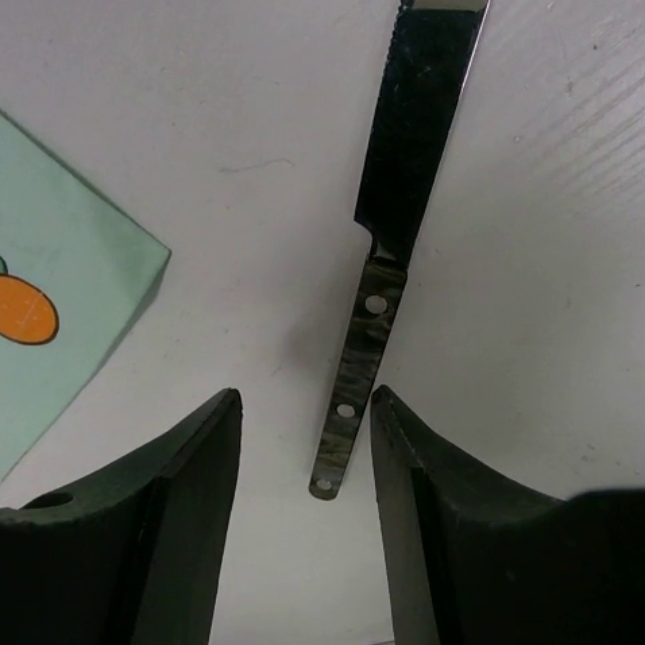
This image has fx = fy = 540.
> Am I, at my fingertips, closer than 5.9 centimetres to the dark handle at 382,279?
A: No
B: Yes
B: Yes
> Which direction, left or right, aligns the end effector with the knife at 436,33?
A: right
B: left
A: right
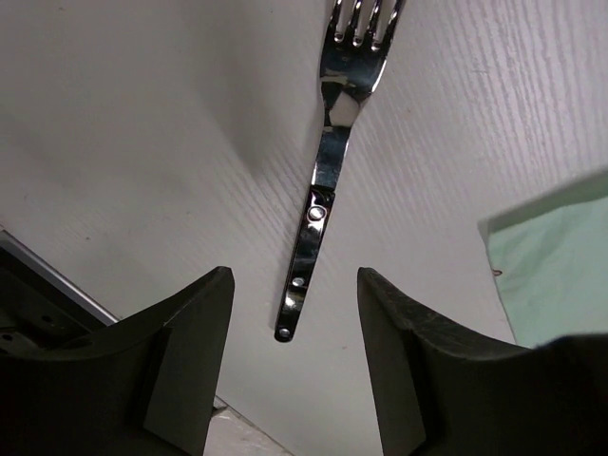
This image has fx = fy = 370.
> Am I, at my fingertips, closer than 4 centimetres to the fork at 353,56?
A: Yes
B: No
B: No
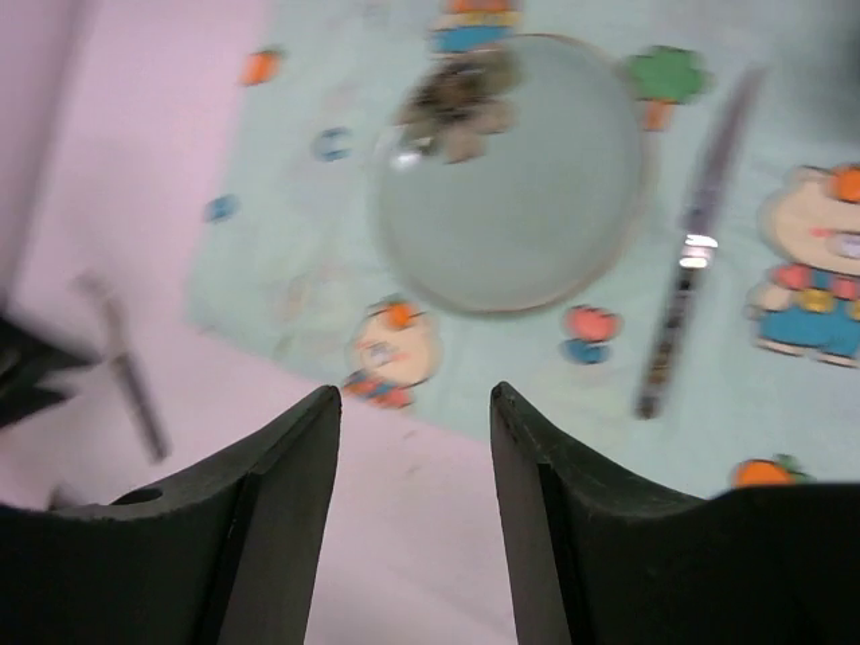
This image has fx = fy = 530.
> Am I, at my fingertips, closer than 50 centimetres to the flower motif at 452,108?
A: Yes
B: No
A: Yes
